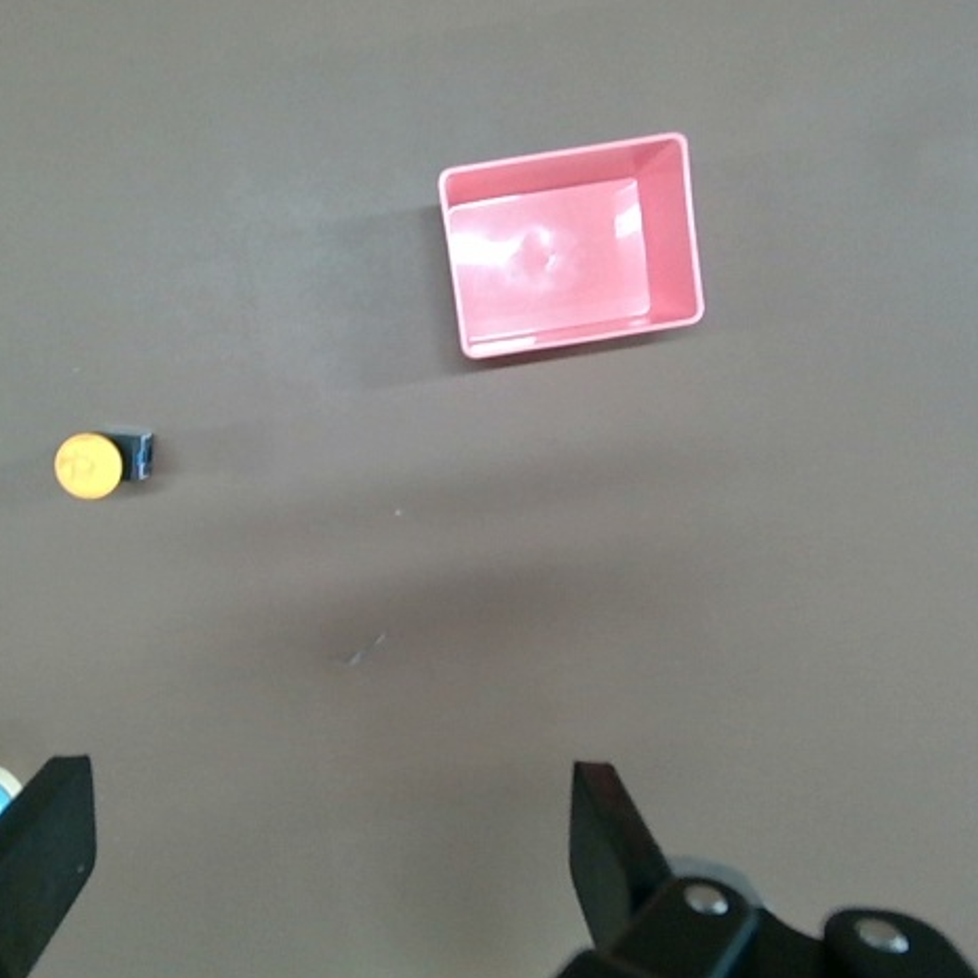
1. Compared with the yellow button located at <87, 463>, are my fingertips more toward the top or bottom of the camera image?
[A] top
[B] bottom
B
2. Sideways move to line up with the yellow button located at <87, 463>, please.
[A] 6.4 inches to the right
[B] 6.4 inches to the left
B
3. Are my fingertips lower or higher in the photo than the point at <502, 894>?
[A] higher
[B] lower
A
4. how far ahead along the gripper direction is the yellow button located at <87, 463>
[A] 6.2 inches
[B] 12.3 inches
B
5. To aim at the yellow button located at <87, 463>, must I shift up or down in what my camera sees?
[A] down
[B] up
B
